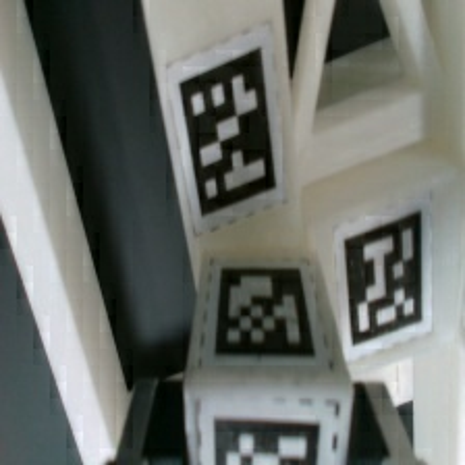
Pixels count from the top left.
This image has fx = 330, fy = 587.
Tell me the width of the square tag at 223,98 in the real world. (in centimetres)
2.4 cm
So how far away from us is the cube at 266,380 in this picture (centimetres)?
5.9 cm
